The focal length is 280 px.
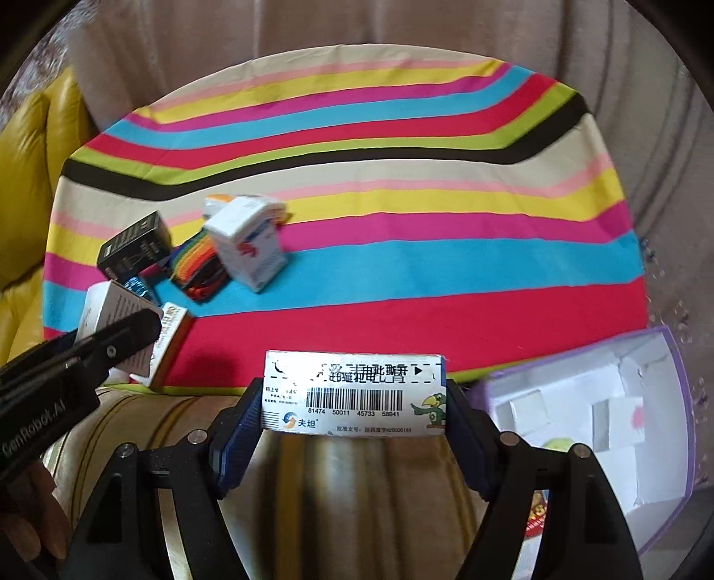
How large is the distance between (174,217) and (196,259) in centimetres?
17.2

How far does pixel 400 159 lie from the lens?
335mm

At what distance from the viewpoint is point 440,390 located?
0.09 meters

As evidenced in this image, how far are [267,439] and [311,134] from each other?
459 millimetres

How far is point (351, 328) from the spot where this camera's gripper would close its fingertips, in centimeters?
7.8

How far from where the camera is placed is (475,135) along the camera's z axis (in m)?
0.37

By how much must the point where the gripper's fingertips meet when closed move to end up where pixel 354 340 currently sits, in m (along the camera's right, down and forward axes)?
(0.000, -0.012, 0.069)

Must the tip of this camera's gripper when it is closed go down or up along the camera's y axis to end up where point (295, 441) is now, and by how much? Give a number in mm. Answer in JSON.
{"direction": "down", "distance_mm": 30}

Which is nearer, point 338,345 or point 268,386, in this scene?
point 268,386

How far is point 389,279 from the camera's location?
0.23m

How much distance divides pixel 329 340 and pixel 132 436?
0.16 metres

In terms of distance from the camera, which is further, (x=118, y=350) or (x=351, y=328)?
(x=351, y=328)

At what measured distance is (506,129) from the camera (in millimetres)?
336

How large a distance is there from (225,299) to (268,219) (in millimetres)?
83

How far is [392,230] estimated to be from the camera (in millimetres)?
256

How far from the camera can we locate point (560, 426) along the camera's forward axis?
147 millimetres

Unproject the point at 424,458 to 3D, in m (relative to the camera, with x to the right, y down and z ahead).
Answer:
(0.036, 0.077, 0.122)

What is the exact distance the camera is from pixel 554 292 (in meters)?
0.21

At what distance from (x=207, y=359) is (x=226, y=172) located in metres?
0.31

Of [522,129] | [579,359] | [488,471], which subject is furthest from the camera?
[522,129]

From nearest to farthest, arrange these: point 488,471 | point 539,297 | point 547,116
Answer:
1. point 488,471
2. point 539,297
3. point 547,116

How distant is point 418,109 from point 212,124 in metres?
0.41

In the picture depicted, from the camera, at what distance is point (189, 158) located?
388 mm

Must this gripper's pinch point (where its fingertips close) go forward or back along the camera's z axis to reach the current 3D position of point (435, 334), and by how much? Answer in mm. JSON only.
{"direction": "forward", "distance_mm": 67}

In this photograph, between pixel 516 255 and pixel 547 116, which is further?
pixel 547 116

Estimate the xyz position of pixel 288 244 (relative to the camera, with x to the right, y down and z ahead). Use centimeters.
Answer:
(-6.2, -6.1, 25.6)

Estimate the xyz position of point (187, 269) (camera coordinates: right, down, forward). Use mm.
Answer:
(-144, -33, 208)
